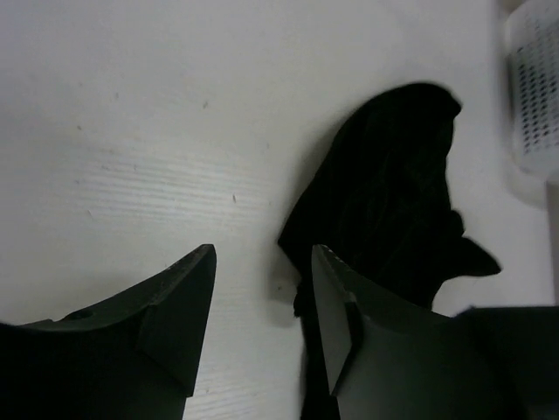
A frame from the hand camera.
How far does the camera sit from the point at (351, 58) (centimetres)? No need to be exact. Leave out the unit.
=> 32
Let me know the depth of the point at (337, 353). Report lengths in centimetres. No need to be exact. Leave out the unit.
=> 9
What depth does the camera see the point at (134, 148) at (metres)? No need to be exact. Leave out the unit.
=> 0.20
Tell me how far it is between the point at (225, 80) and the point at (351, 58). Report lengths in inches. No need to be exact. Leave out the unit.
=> 6
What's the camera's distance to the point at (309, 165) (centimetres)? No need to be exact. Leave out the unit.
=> 28
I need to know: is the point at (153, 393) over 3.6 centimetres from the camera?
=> Yes.
